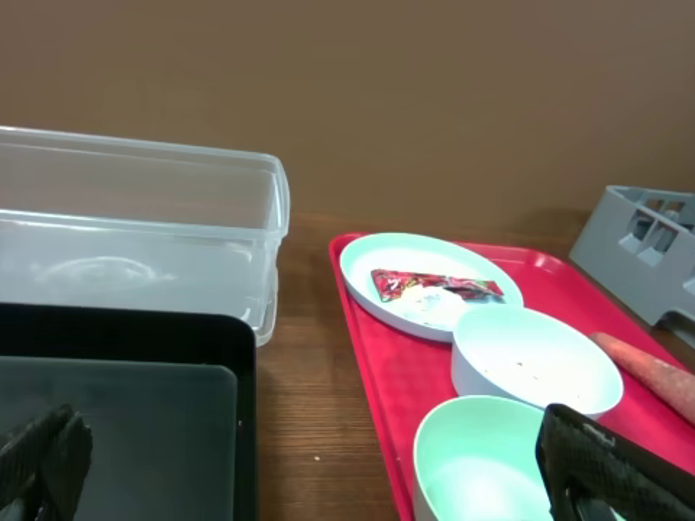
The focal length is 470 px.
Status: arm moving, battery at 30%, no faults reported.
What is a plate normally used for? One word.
Serving
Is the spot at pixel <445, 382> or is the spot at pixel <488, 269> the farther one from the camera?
the spot at pixel <488, 269>
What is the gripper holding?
The gripper isn't holding anything.
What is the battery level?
30%
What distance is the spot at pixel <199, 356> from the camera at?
roughly 34.4 centimeters
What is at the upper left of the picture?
It is a clear plastic container.
